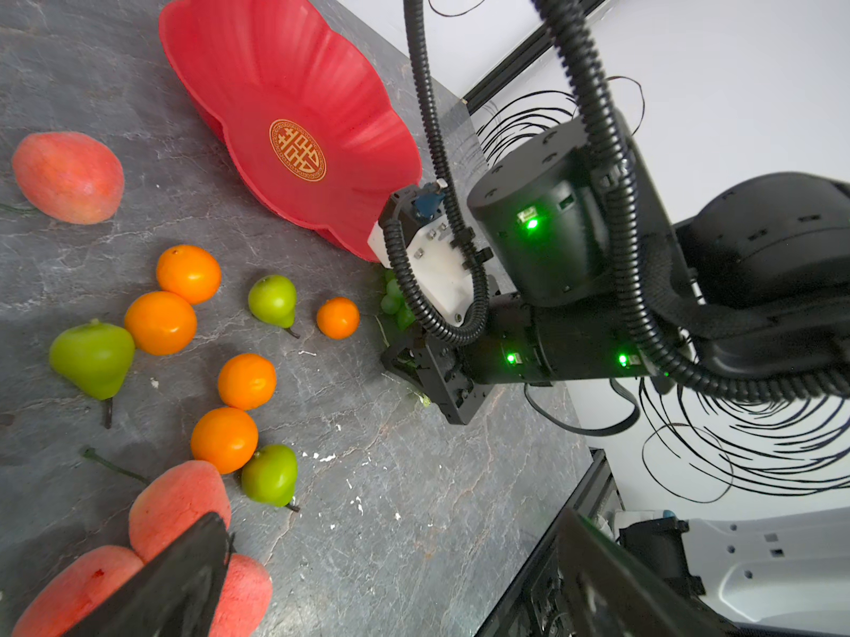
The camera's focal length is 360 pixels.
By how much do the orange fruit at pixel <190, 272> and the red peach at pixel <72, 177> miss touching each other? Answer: 2.8 centimeters
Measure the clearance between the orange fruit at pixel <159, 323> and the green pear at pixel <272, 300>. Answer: 4.2 centimeters
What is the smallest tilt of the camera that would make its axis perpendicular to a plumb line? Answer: 34 deg
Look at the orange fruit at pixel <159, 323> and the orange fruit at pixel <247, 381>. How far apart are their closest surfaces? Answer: 2.3 centimeters
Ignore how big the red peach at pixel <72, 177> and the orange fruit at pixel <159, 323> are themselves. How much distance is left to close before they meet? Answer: 4.0 centimeters
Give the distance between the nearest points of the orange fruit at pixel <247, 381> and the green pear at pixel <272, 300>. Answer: 3.1 centimeters
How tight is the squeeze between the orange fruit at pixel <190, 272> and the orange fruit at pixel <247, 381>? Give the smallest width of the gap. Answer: 3.5 centimeters
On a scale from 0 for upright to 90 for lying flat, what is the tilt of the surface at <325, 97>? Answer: 47 deg
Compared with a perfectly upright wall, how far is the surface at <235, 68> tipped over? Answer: 53 deg
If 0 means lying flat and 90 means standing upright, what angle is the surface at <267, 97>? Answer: 3 deg
